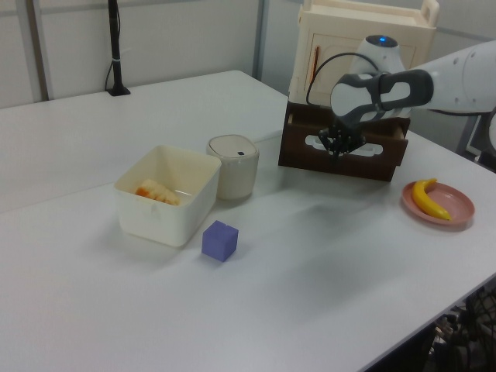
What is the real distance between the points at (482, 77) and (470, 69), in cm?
2.6
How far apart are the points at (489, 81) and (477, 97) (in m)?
0.04
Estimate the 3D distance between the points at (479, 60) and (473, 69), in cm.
1.4
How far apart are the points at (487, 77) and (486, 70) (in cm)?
1.2
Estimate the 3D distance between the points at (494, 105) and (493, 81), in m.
0.04
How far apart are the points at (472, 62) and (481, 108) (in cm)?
7.5
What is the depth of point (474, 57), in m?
0.72
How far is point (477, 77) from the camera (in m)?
0.71
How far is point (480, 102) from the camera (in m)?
0.73
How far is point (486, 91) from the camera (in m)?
0.71
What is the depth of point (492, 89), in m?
0.70
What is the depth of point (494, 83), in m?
0.69
